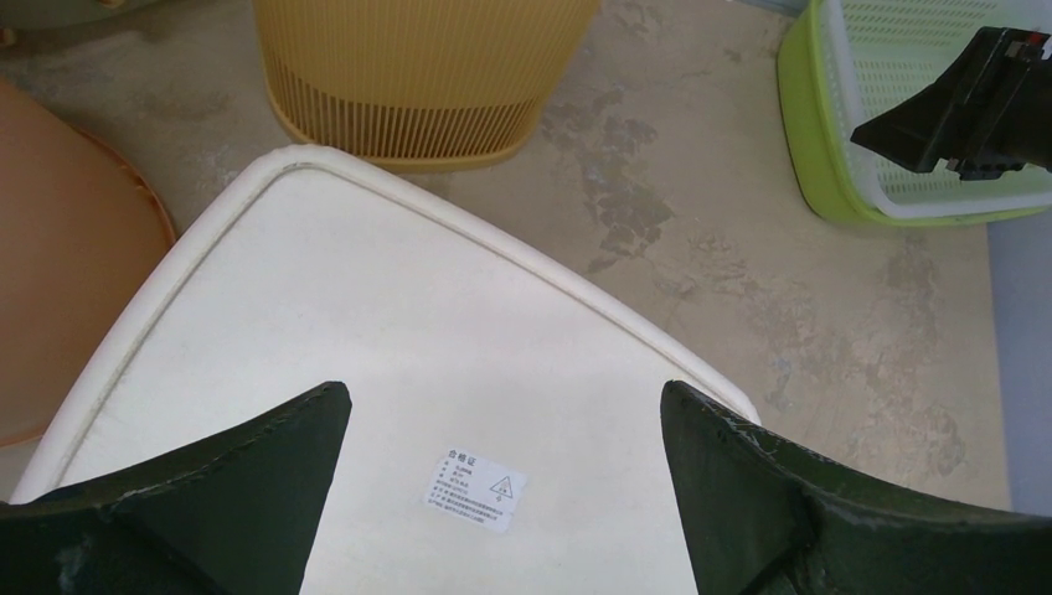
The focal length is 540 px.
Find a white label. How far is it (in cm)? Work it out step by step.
Pixel: (473, 489)
Opposite edges: (434, 473), (515, 505)
Span in the image = sqrt((515 - 434)**2 + (505 - 473)**2) = 87 px
Real span ~ 4.5 cm
Distance from the camera = focal length * real span / span in the image = 540 * 4.5 / 87 = 27.9 cm
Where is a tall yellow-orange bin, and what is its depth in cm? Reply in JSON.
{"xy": [411, 81], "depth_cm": 34.3}
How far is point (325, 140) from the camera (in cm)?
42.5
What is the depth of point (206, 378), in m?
0.239
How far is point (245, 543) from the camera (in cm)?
9.2
